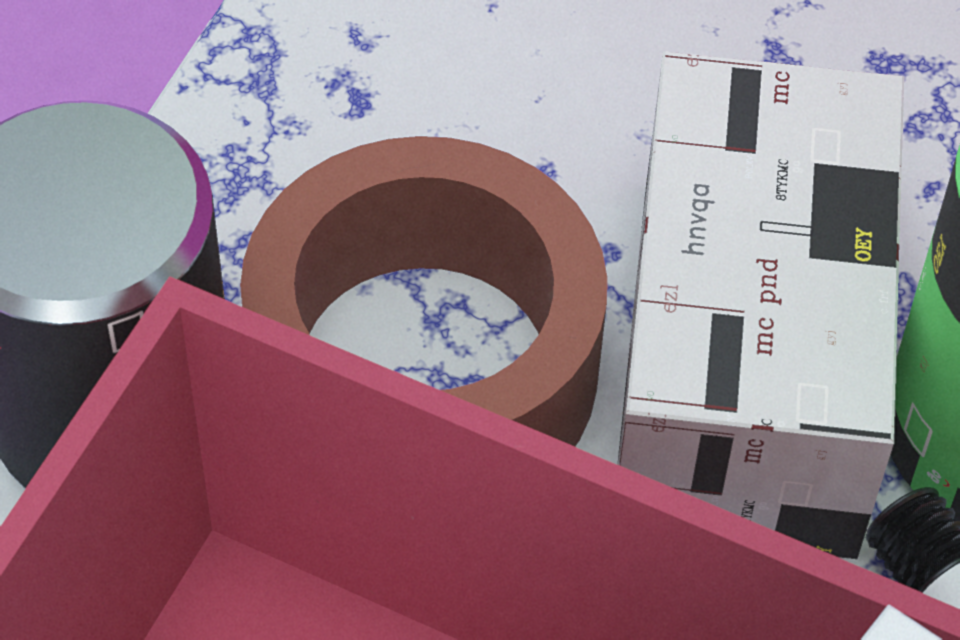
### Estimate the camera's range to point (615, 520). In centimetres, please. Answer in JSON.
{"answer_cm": 61.0}

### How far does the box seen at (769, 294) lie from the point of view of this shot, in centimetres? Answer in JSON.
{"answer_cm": 69.6}

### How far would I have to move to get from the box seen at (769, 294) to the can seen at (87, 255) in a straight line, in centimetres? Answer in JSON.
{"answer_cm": 19.1}

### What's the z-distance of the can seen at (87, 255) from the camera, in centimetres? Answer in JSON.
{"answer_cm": 64.7}

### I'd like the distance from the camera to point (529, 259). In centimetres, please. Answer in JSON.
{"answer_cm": 74.7}

